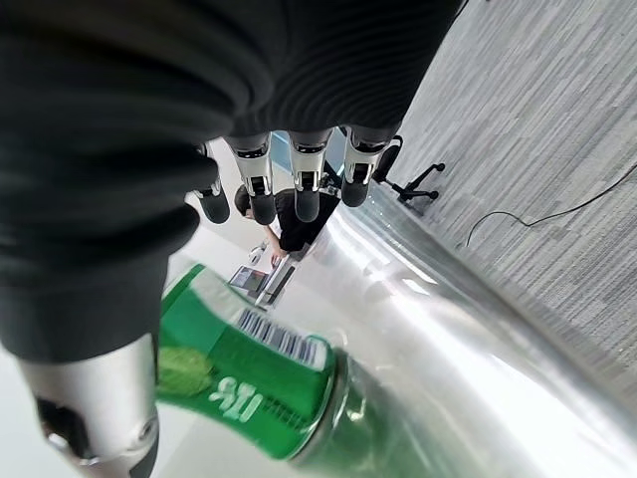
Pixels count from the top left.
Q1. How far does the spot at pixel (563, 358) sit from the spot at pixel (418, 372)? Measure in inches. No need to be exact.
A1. Approx. 2in

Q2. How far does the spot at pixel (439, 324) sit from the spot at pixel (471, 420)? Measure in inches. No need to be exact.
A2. Approx. 2in

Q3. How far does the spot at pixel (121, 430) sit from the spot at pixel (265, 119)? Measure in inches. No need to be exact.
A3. Approx. 3in

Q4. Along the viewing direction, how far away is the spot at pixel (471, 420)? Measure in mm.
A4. Approx. 107mm

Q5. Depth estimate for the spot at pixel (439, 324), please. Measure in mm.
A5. Approx. 150mm

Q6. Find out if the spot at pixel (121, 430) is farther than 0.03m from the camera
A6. Yes

